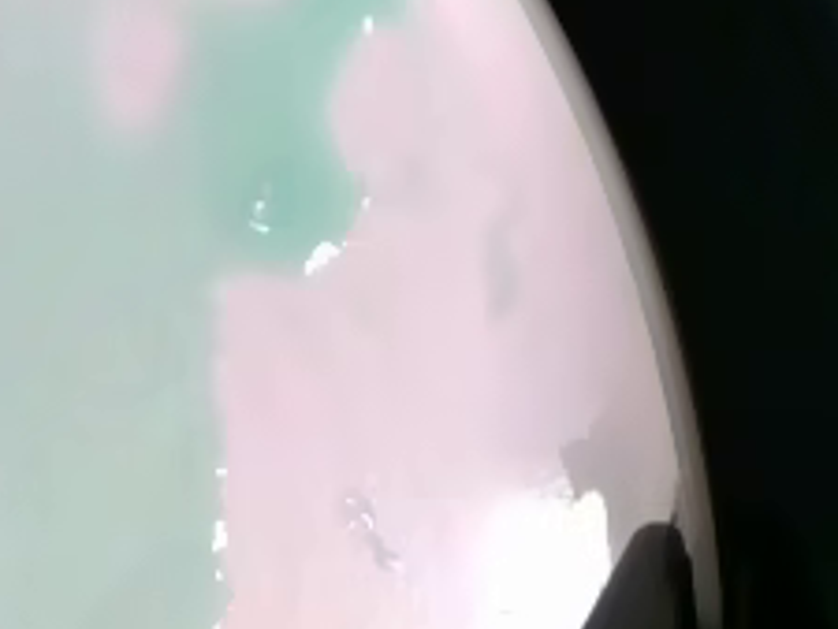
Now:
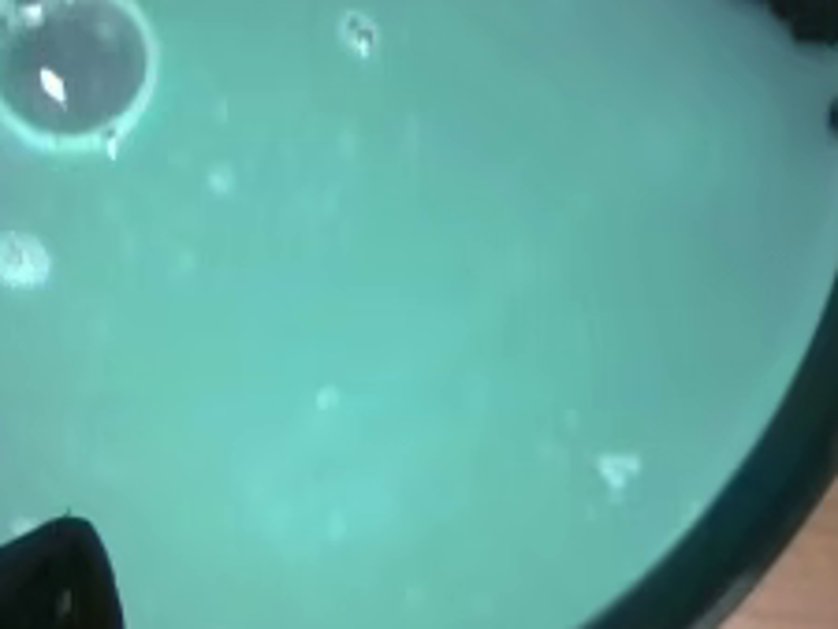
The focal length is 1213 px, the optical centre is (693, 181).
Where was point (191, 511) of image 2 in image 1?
out of view
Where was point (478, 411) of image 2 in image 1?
out of view
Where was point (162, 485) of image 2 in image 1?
out of view
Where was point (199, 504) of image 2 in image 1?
out of view
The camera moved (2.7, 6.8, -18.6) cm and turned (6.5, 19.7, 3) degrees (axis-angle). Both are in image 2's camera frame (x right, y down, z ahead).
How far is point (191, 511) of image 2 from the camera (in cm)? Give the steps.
Match in image 1: out of view, so can't triangulate
Estimated depth ≈ 27.8 cm
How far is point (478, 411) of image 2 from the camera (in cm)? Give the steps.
Match in image 1: out of view, so can't triangulate
Estimated depth ≈ 27.9 cm
